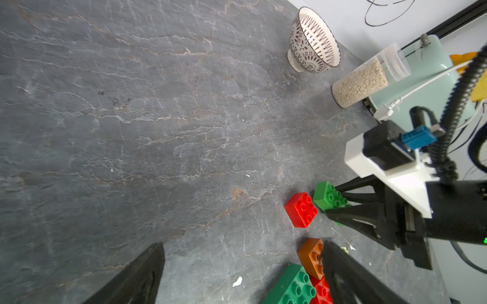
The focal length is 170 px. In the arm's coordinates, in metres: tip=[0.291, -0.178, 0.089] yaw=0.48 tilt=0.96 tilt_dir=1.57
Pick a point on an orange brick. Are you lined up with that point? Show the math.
Orange brick: pixel (310, 250)
Where the gripper would land if it went straight down: (193, 237)
Gap right in the image ≈ 0.143 m
Gap up in the image ≈ -0.020 m
Image right, in the arm's axes = (cos(yaw), sin(yaw)) = (cos(0.48), sin(0.48)) = (0.887, 0.462)
Image up, in the arm's axes = (-sin(yaw), cos(yaw)) = (-0.462, 0.887)
Move = gap right * image right + gap up * image up = 0.143 * (0.887, 0.462) + (-0.020) * (-0.462, 0.887) = (0.136, 0.048) m
Goal = tip + move = (0.291, -0.178) + (0.136, 0.048) = (0.427, -0.130) m
Length of the move = sqrt(0.136^2 + 0.048^2) = 0.144 m
Lined up (within 0.02 m)? 0.144 >= 0.02, so no
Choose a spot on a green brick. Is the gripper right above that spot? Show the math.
Green brick: pixel (328, 198)
Where the gripper would land if it went straight down: (193, 237)
Gap right in the image ≈ 0.181 m
Gap up in the image ≈ 0.040 m
Image right, in the arm's axes = (cos(yaw), sin(yaw)) = (cos(0.48), sin(0.48)) = (0.887, 0.462)
Image up, in the arm's axes = (-sin(yaw), cos(yaw)) = (-0.462, 0.887)
Move = gap right * image right + gap up * image up = 0.181 * (0.887, 0.462) + 0.040 * (-0.462, 0.887) = (0.142, 0.119) m
Goal = tip + move = (0.291, -0.178) + (0.142, 0.119) = (0.433, -0.059) m
Length of the move = sqrt(0.142^2 + 0.119^2) = 0.185 m
Lined up (within 0.02 m)? 0.185 >= 0.02, so no
